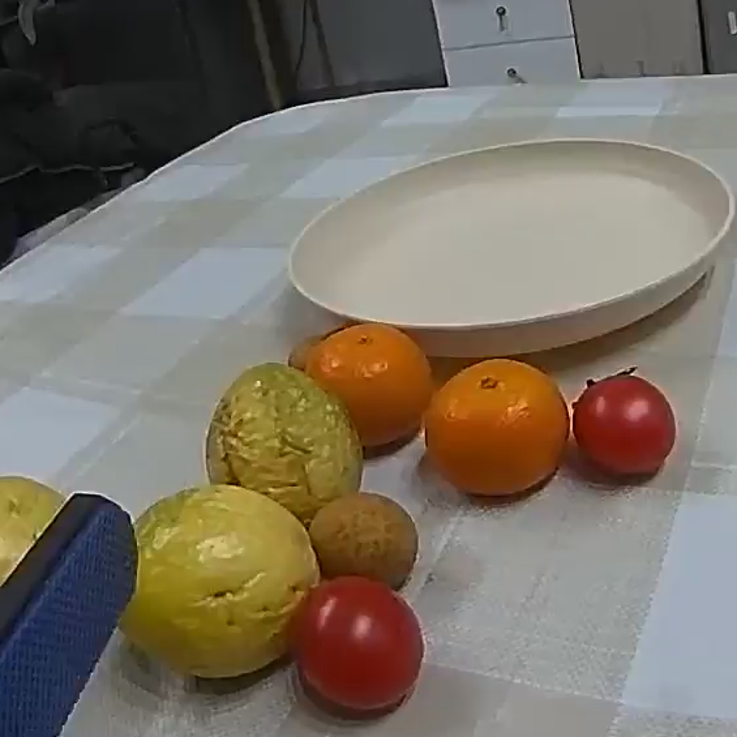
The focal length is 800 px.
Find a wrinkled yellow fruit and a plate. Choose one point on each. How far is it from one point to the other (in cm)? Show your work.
Wrinkled yellow fruit: at (281, 441), depth ≈ 22.9 cm
Plate: at (556, 240), depth ≈ 39.7 cm
Difference in the image plane ≈ 12.1 cm
Depth difference = 39.7 − 22.9 = 16.8 cm
Straight-line distance = √(difference in the image plane² + depth difference²) = √(12.1² + 16.8²) = 20.7 cm
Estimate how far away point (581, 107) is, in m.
0.630
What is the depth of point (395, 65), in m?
2.554
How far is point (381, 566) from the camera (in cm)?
20.8
